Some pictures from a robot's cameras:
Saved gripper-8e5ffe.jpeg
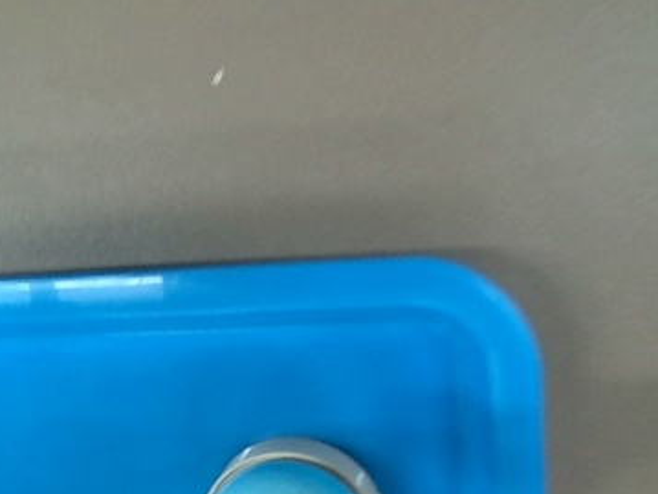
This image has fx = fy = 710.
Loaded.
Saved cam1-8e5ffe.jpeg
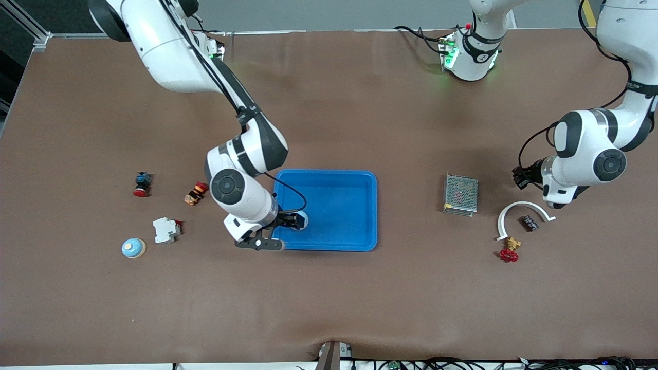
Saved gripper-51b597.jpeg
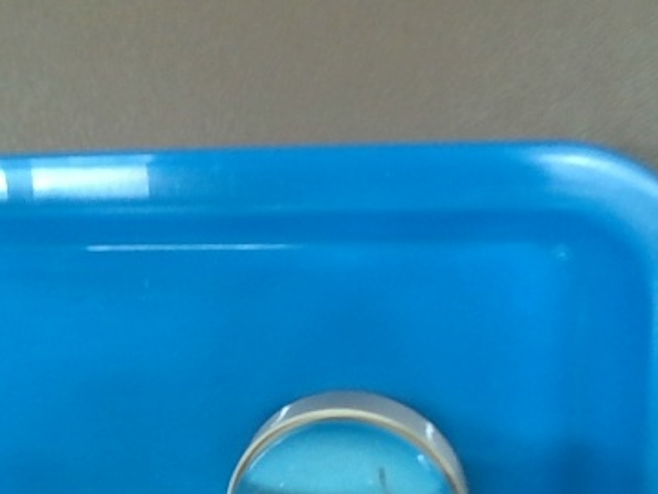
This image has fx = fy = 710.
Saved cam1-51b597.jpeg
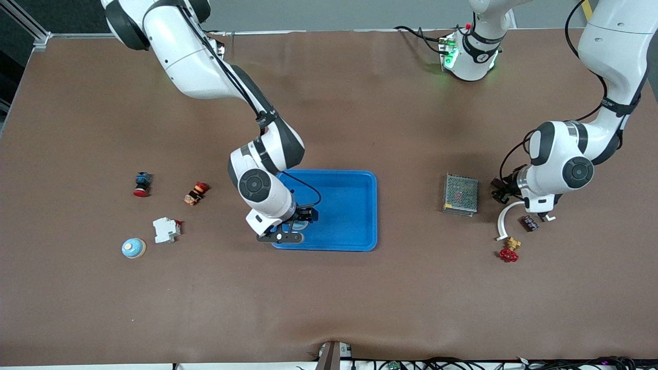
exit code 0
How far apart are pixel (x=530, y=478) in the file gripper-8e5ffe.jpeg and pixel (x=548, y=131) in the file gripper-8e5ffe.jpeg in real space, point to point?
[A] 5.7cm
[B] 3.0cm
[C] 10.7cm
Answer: C
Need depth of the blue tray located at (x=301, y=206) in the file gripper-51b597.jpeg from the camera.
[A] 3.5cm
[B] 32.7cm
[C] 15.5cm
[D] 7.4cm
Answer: C
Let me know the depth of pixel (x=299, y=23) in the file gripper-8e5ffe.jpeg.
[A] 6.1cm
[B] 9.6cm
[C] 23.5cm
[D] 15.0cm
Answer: C
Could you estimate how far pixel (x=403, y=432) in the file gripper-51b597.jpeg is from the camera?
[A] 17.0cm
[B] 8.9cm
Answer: A
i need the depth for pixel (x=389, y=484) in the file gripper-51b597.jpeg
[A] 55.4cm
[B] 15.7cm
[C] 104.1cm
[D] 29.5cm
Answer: B
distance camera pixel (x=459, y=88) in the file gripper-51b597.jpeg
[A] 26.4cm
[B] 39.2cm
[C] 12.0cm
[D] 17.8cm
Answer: D
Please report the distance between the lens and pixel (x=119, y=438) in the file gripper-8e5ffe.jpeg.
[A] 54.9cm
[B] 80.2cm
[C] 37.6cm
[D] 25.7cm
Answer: D
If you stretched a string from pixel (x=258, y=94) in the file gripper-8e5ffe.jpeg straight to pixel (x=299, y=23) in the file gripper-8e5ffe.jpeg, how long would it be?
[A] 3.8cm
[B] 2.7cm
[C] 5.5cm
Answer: B
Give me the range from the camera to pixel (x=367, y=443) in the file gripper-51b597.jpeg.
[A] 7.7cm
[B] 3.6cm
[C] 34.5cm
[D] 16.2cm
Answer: D
